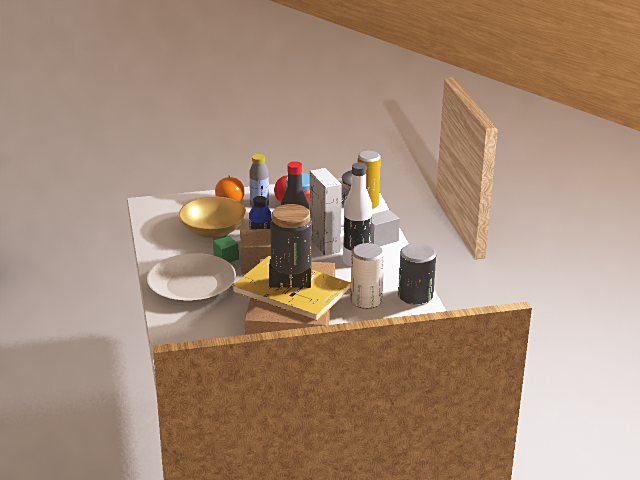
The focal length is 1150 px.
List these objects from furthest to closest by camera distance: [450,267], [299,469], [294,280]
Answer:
[450,267] → [294,280] → [299,469]

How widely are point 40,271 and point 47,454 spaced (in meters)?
0.964

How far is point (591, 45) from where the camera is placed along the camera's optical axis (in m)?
4.982

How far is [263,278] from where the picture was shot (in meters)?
2.325

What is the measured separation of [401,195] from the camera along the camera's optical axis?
443.3 centimetres

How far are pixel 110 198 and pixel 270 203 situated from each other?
179.0 centimetres

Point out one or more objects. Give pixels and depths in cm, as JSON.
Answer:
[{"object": "box", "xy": [254, 247], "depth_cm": 243.7}, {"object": "can", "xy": [367, 275], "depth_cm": 230.9}]

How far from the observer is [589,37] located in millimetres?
4975

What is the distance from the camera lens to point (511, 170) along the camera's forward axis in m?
4.625

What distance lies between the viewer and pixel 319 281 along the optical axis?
2317mm

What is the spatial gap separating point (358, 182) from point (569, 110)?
2.963m

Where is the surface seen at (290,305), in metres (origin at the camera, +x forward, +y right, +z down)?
(2.241, -0.058, 0.128)

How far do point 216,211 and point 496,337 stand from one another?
0.949m

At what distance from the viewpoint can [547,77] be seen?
17.106 ft

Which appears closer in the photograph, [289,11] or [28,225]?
[28,225]

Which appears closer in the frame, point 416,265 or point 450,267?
point 416,265

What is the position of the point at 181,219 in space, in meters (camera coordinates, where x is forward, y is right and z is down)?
(2.577, -0.311, -0.046)

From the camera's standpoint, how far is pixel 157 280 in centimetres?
241.6
